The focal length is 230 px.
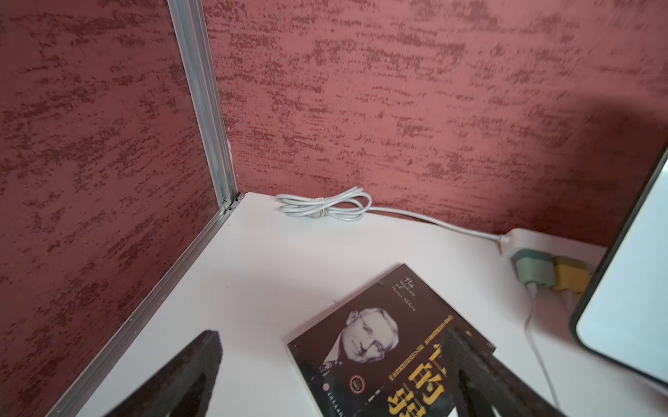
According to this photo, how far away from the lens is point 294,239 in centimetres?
41.3

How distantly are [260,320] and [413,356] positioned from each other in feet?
0.63

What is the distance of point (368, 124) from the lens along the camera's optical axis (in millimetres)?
401

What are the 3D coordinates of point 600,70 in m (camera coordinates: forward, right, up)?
(0.307, 0.354, 0.169)

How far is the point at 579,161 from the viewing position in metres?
0.37

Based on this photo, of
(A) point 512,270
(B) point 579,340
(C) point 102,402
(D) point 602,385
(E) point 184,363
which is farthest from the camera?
(A) point 512,270

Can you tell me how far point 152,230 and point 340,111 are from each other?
1.139 ft

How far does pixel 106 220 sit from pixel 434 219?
0.51 metres

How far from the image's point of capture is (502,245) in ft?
1.36

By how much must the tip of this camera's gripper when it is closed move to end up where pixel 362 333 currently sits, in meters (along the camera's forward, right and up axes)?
(0.191, 0.037, -0.096)

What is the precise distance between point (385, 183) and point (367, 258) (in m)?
0.15

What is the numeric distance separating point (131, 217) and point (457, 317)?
18.11 inches

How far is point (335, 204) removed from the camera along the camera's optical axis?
0.48 m

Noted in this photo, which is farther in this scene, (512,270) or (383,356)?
(512,270)

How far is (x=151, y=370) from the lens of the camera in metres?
0.25

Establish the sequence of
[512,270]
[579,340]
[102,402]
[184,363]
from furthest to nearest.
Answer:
[512,270] → [579,340] → [102,402] → [184,363]

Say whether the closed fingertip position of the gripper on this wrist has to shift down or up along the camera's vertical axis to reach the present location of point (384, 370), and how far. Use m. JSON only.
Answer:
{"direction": "down", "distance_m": 0.120}

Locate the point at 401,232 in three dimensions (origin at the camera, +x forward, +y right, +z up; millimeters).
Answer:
(445, 132, -48)

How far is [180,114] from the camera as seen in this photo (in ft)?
1.24

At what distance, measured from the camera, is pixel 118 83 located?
0.28 m

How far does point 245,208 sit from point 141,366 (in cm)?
26.7

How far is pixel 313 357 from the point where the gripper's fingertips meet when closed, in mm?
202

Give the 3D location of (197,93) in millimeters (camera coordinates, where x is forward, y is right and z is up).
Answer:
(392, -226, 177)

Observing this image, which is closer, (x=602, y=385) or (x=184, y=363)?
(x=184, y=363)

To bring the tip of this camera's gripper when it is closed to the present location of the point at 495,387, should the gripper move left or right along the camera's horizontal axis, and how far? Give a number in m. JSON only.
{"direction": "right", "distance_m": 0.046}

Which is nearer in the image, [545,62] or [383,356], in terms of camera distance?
[383,356]

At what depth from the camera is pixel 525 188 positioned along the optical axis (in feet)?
1.35
